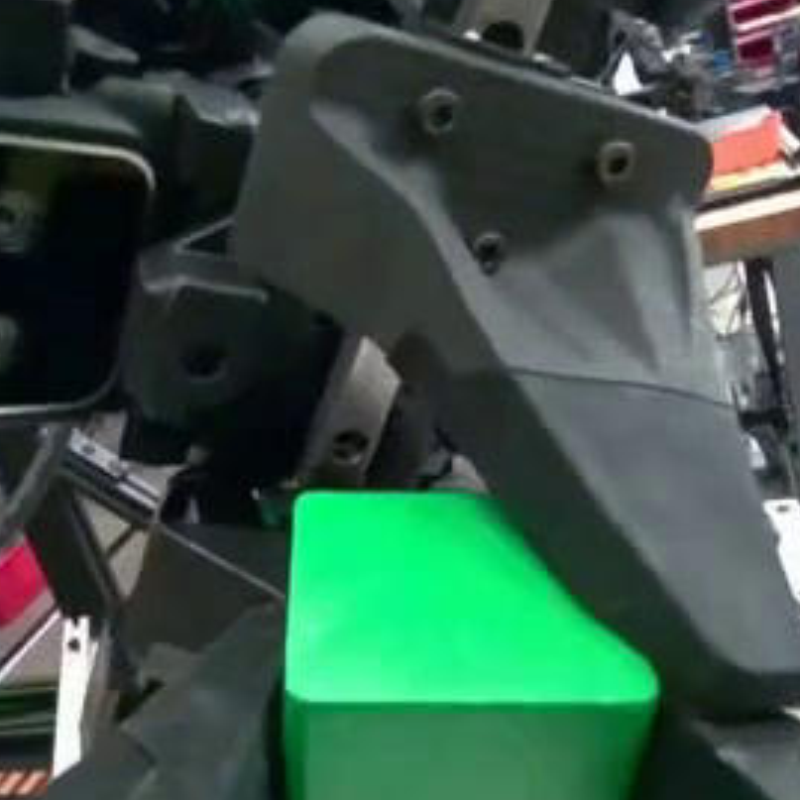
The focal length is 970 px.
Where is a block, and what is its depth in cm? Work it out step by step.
Position in the image: (441, 694)
Endpoints: (282, 707), (651, 722)
Size in pixels = √((651 - 282)² + (722 - 707)²) = 369 px
True size ≈ 3.0 cm
Distance = focal length × true size / size in pixels = 970 × 3.0 / 369 = 7.9 cm
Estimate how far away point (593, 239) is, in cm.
11.9
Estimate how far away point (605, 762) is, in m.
0.08
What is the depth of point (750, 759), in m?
0.07
